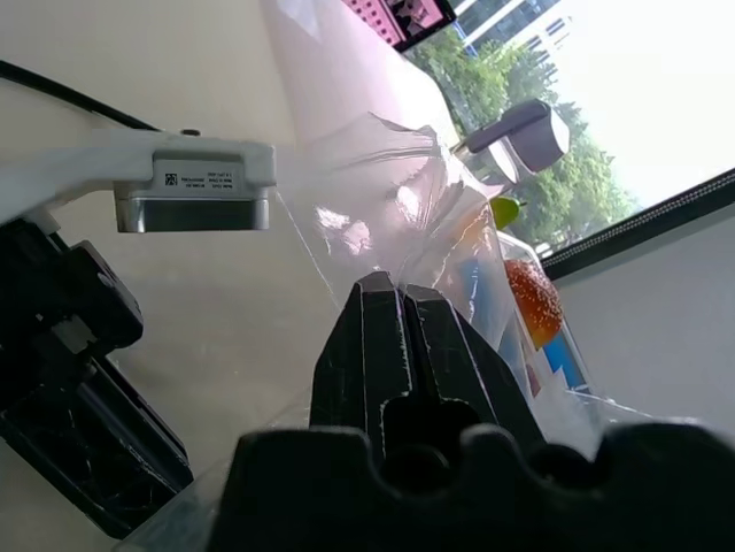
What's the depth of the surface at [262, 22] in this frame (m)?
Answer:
Its depth is about 0.420 m.
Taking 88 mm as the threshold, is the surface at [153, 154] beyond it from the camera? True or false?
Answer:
true
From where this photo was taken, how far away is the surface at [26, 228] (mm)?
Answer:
The depth is 103 mm.
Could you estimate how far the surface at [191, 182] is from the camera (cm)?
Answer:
About 12.0 cm.
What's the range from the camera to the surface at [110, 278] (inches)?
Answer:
4.4 in or so.
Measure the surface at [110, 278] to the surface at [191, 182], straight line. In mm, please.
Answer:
My estimate is 32 mm.
